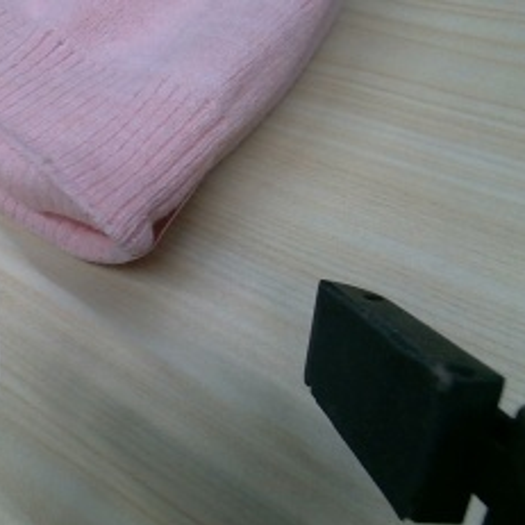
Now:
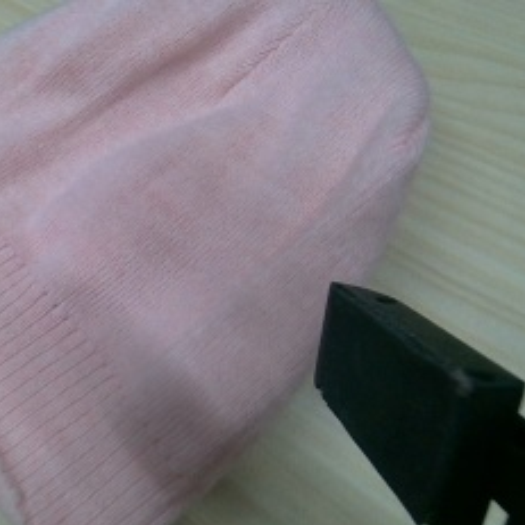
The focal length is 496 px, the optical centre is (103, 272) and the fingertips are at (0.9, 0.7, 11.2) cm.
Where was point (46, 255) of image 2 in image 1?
[45, 15]
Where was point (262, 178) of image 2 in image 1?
out of view
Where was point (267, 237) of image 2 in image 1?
out of view
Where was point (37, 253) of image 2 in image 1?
[36, 15]
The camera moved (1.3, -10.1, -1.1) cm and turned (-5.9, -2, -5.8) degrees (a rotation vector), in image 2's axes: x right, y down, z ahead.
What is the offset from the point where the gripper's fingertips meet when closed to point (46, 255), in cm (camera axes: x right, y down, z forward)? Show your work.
Same point in image 1: (45, 15)
Lens distortion: small
Corrected for the turn = (45, 15) rotated by (5.9, 2, 5.8) degrees = (90, -57)
Disparity in y = -57 - 255 = -312 px
Pixels from centre = -57 - 272 = -329 px
Depth = (focal length × move down - pixels from centre × move ahead) / disparity = (496 × (-10.1) - (-329) × (-1.1)) / (-312) = (-5009.6 - 361.9) / (-312) = -5371.5 / (-312) = 17.2 cm
Right of the camera = (x - centre x) × depth / focal length = (46 - 103) × 17.2 / 496 = -2.0 cm
Down from the camera = (y - centre y) × depth / focal length = (255 - 272) × 17.2 / 496 = -0.6 cm
From the fingertips = (right, down, depth) - fingertips = (-2.0, -0.6, 17.2) - (0.9, 0.7, 11.2) = (-2.9, -1.3, 6.0) cm
If I closed now, would that point be between the fingertips? no
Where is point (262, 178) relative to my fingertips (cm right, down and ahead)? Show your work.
Same point in image 1: out of view, so can't triangulate
Depth by eye ≈ 16.7 cm
Right of the camera = (x - centre x) × depth / focal length = (262 - 103) × 16.7 / 496 = 5.4 cm
Down from the camera = (y - centre y) × depth / focal length = (178 - 272) × 16.7 / 496 = -3.2 cm
From the fingertips = (right, down, depth) - fingertips = (5.4, -3.2, 16.7) - (0.9, 0.7, 11.2) = (4.5, -3.9, 5.5) cm
If I closed now, would that point be between the fingertips? no
